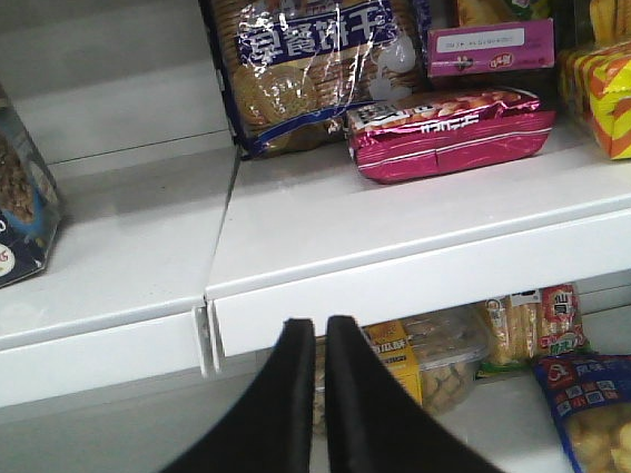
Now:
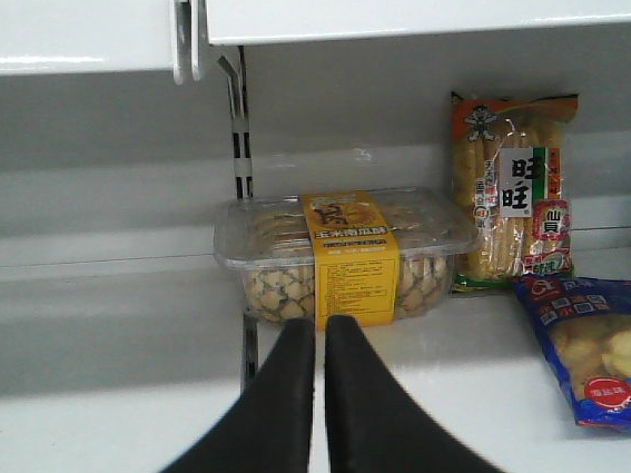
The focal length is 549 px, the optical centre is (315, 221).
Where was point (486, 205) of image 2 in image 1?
[497, 299]
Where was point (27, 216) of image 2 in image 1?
hidden
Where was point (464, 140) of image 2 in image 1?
hidden
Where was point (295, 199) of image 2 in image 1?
hidden
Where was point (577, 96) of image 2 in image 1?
hidden
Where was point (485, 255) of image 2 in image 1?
[503, 340]
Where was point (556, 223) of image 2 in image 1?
[565, 304]
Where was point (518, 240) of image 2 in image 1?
[532, 322]
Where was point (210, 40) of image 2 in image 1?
[225, 353]
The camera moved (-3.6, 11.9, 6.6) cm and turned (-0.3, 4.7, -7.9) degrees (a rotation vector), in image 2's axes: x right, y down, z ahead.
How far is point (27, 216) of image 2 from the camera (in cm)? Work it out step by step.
Same point in image 1: hidden, so can't triangulate
Depth by eye ≈ 59.2 cm
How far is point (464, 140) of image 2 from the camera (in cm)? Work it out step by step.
Same point in image 1: hidden, so can't triangulate
Depth by eye ≈ 56.4 cm
